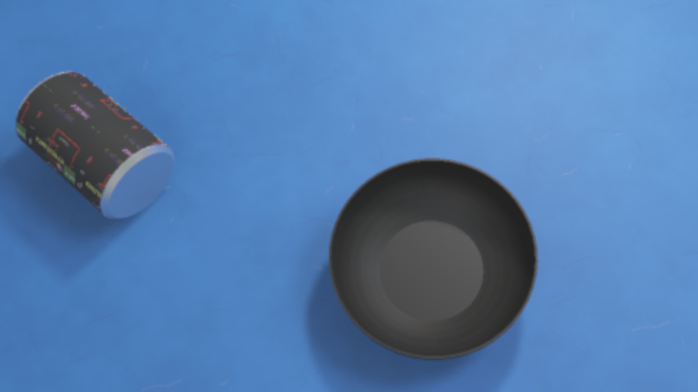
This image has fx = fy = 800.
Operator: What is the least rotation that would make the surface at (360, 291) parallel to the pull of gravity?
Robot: 53°
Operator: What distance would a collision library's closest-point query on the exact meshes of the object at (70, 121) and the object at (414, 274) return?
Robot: 14.8 centimeters
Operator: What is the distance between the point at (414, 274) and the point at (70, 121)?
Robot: 29.5 centimeters
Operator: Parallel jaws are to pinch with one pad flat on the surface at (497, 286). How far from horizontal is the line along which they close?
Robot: 59°
